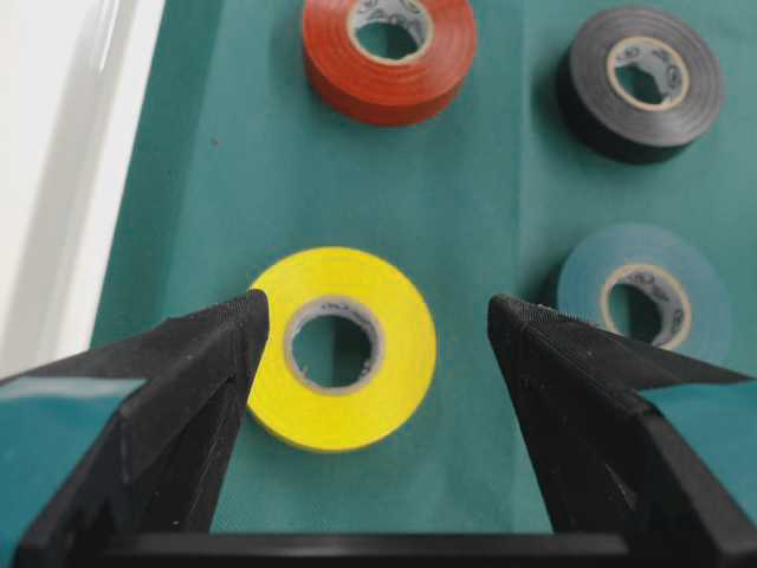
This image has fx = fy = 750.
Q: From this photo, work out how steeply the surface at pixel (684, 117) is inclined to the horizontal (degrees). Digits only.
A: 1
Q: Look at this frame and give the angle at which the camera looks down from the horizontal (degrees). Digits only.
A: 70
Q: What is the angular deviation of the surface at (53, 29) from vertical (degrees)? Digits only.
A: 89
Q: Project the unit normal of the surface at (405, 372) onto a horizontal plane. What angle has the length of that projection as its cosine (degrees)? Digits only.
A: 89
